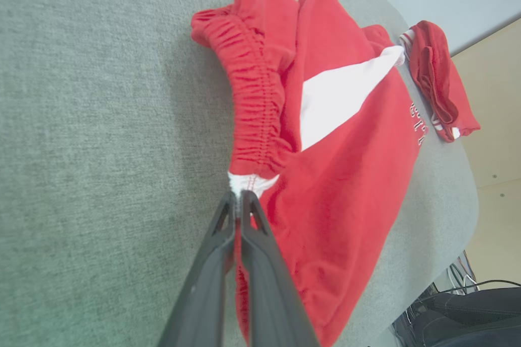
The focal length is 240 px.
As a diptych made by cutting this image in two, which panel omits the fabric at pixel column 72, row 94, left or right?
Right.
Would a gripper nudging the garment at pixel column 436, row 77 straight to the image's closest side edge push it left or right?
Right.
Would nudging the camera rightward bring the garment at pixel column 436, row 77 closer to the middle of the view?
Yes.
